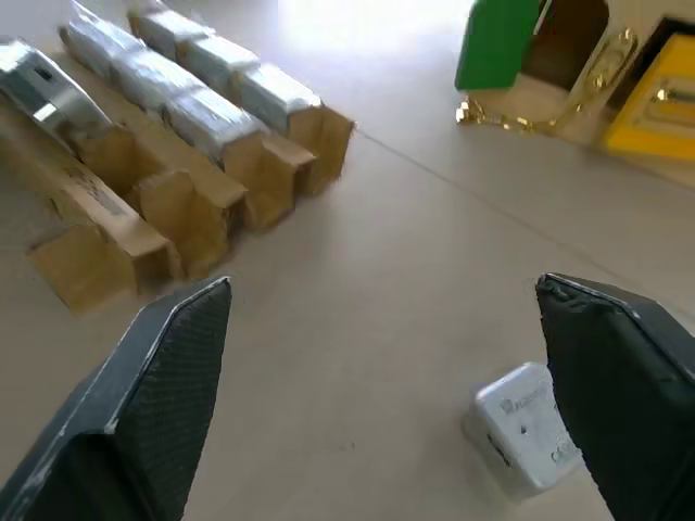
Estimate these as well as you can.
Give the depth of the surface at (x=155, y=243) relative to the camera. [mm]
185 mm.

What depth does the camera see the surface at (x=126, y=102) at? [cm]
That's 24.9 cm.

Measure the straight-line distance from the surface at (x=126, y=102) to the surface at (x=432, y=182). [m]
About 0.199 m.

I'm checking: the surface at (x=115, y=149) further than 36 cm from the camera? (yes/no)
no

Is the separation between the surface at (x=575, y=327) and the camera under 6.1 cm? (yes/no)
no

